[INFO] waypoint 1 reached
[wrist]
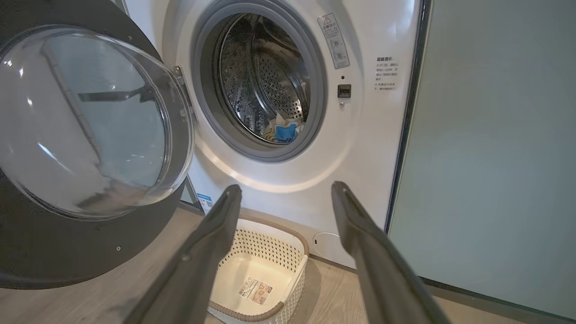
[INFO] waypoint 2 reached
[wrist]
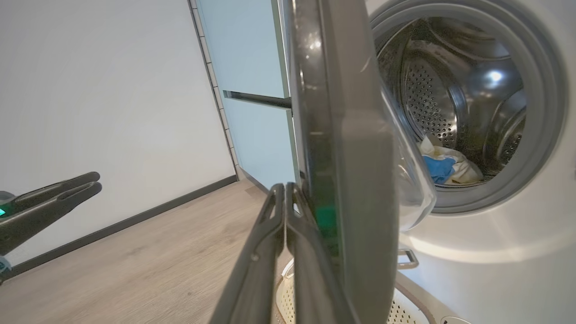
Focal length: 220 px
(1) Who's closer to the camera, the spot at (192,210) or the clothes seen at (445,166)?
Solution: the clothes seen at (445,166)
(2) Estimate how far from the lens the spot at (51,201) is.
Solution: approximately 17.3 cm
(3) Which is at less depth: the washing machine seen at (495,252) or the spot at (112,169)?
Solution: the washing machine seen at (495,252)
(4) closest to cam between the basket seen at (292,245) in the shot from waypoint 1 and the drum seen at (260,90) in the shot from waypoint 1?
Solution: the basket
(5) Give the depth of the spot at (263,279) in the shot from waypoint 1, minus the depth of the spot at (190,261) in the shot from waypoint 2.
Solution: -20.4 cm
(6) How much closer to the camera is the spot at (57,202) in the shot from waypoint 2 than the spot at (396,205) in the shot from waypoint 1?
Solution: 23.4 cm
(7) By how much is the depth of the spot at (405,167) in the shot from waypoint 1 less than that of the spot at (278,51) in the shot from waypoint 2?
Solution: 15.4 cm
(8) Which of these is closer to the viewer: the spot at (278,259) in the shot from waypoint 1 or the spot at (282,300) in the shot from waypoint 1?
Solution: the spot at (282,300) in the shot from waypoint 1
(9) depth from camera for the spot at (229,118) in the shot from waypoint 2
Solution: approximately 108.8 cm
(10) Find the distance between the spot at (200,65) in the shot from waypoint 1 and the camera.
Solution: approximately 47.8 cm
